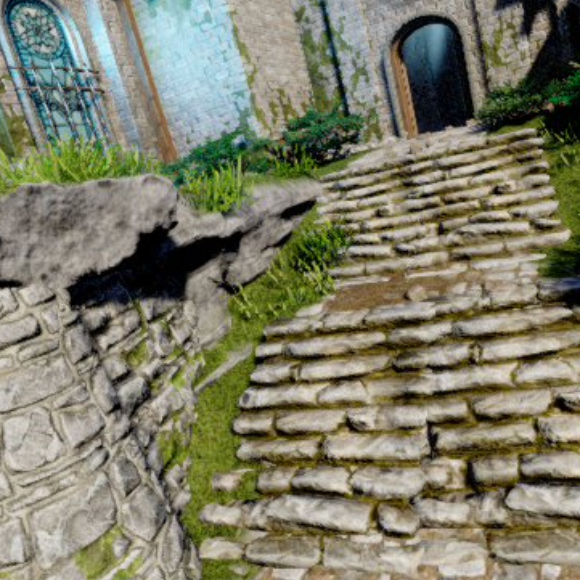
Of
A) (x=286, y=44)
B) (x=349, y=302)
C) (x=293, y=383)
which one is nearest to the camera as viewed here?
(x=293, y=383)

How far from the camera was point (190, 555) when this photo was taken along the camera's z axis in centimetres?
562

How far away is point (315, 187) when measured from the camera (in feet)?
34.6

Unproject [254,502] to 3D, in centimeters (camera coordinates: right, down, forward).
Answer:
(-34, 236, 597)

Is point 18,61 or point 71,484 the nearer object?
point 71,484

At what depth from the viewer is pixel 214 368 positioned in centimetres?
763

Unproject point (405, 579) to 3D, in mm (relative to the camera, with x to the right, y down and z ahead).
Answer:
(1084, 2624, 4654)

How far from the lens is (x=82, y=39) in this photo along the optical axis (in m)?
12.2

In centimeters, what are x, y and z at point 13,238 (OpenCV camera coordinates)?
(-247, -49, 519)

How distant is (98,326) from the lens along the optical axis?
6.12m

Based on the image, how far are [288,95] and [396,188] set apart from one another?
212 inches

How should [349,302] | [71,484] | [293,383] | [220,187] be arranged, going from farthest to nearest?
[220,187] → [349,302] → [293,383] → [71,484]

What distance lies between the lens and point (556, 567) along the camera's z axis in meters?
4.20

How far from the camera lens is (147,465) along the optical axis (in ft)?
18.4

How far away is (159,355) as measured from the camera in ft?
22.9

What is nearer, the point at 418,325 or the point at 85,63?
the point at 418,325

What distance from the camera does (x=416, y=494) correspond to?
5.15m

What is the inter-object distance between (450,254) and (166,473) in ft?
16.4

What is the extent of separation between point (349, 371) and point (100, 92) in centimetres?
962

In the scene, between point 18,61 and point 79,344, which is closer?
point 79,344

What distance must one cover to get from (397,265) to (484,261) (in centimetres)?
143

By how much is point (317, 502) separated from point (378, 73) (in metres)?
11.4

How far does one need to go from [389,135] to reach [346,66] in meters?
2.19
